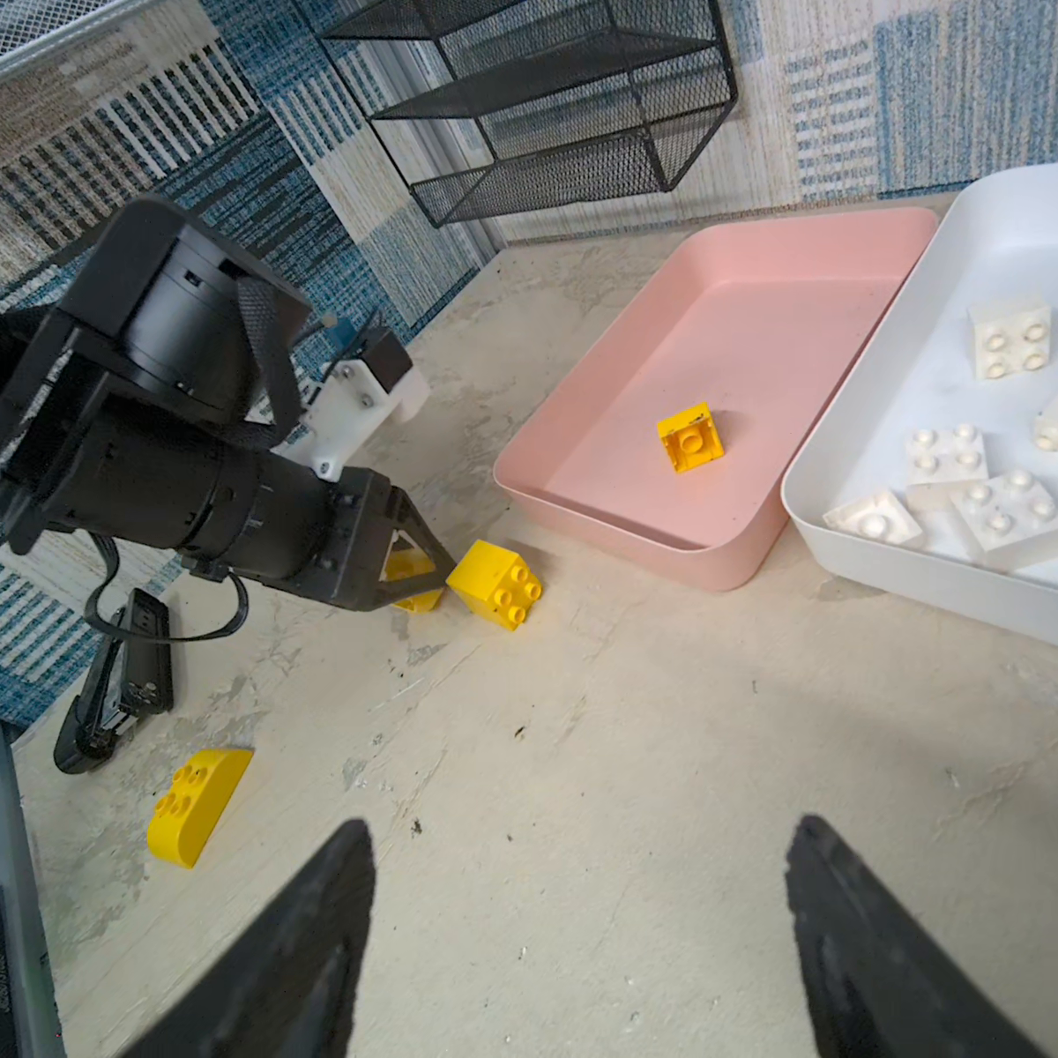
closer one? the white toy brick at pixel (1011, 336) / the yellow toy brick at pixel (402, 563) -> white toy brick
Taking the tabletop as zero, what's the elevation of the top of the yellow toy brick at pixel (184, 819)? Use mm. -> 22
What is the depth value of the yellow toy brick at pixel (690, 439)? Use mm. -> 357
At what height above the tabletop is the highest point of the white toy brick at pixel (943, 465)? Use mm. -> 24
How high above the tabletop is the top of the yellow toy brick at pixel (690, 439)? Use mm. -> 34
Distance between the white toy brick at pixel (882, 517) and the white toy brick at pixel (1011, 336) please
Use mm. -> 113
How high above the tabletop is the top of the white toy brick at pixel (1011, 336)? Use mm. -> 35
